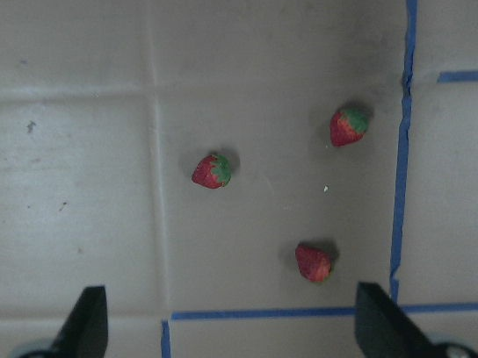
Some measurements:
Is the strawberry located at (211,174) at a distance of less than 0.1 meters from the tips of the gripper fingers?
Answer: No
